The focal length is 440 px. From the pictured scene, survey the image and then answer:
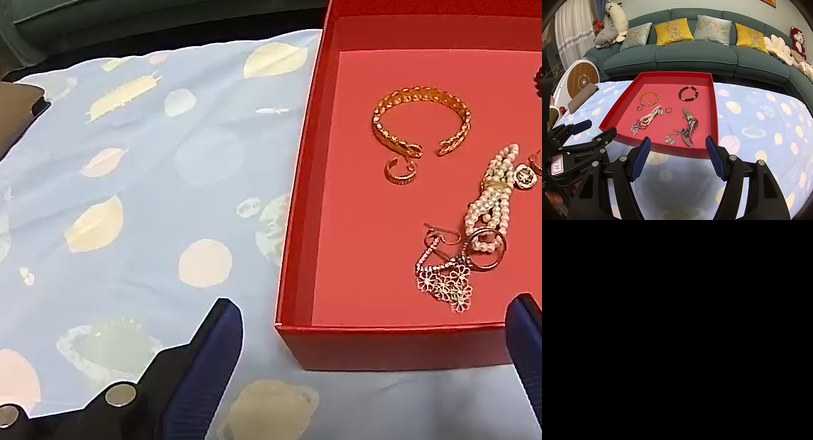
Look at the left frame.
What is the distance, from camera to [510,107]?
9.66 inches

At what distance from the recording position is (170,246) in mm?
242

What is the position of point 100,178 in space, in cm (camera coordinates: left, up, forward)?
(12.1, 2.7, 29.1)

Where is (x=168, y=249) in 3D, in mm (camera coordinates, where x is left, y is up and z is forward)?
(58, -16, 241)

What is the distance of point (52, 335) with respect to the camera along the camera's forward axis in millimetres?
224

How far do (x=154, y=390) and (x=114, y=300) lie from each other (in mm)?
161

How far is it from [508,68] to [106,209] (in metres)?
0.292

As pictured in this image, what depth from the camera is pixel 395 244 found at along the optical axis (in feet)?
0.681

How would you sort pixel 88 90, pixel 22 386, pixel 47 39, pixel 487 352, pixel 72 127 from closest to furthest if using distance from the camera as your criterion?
pixel 487 352, pixel 22 386, pixel 72 127, pixel 88 90, pixel 47 39

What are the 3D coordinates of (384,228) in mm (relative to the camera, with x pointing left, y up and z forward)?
(-56, -4, 215)

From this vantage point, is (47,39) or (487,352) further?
(47,39)

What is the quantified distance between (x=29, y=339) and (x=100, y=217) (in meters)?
0.090

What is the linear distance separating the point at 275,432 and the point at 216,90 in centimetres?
23.9

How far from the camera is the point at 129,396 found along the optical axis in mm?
78

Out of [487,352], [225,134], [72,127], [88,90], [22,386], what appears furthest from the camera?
[88,90]

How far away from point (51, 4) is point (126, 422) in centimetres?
110.2

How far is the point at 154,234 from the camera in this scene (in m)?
0.250

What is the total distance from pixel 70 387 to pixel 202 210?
0.125 m

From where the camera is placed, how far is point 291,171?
0.835 feet

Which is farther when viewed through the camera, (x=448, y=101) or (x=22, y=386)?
(x=448, y=101)

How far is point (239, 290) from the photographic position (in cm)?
21.6

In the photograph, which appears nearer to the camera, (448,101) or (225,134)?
(448,101)

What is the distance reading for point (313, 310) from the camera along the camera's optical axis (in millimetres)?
197
